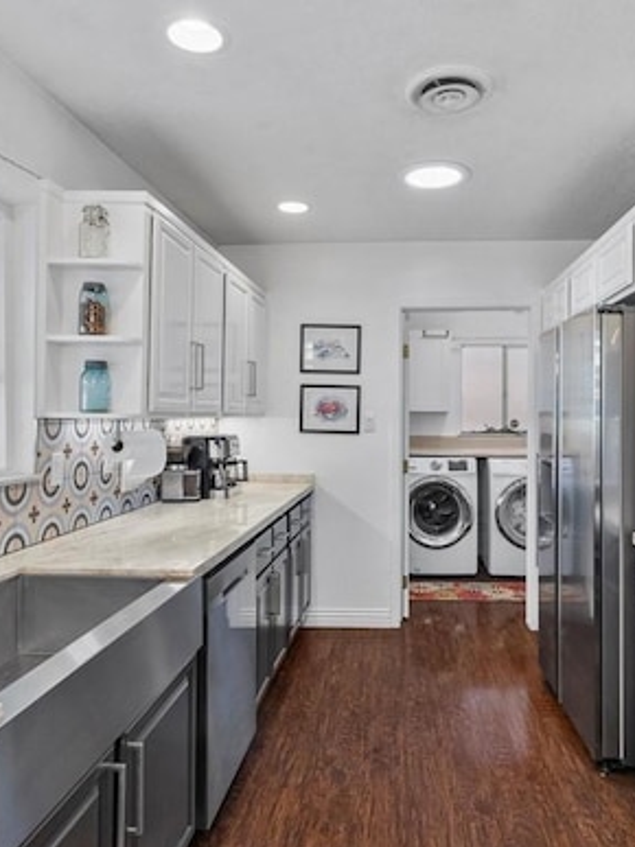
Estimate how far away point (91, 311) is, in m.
2.197
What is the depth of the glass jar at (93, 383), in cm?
221.1
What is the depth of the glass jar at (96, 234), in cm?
217.8
